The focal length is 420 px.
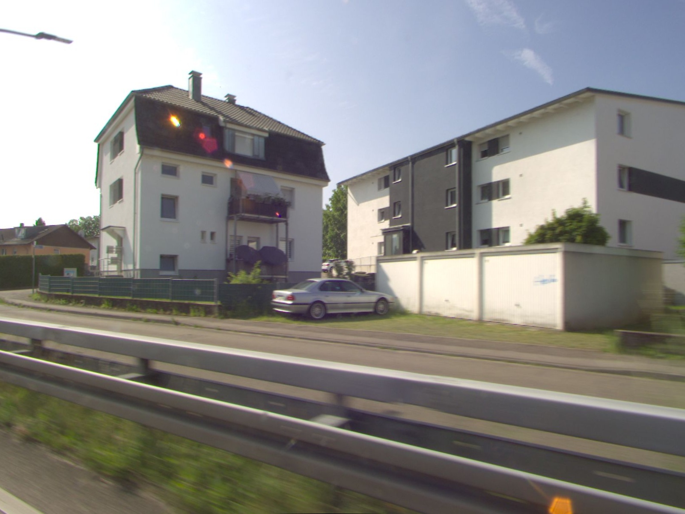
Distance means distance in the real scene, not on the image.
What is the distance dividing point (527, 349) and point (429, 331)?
2995mm

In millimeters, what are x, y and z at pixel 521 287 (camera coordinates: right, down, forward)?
(5577, 927, 13327)

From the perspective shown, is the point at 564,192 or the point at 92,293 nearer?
the point at 92,293

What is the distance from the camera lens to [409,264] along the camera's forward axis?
1794cm

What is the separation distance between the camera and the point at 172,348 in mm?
9532

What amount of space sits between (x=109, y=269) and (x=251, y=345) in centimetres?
1715

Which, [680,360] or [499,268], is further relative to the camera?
[499,268]

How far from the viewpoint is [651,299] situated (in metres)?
14.6

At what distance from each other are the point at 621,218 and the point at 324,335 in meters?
19.1

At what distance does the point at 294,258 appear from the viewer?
27644mm

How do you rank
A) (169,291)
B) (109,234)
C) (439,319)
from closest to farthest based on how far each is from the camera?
1. (439,319)
2. (169,291)
3. (109,234)

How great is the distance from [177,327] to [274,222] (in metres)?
13.8

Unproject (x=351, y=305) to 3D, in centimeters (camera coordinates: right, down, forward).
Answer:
(33, 175, 1581)

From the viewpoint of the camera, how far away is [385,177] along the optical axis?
36.8 meters

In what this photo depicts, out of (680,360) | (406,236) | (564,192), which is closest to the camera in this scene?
(680,360)

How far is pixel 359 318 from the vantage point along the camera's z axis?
15285 mm

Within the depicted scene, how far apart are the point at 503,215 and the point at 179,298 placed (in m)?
19.5

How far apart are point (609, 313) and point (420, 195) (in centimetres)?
1938

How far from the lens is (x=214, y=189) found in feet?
79.2

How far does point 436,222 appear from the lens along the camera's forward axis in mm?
29900

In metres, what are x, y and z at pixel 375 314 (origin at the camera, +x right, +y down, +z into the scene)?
(1.26, 2.16, 16.56)

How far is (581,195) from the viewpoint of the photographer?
2233cm
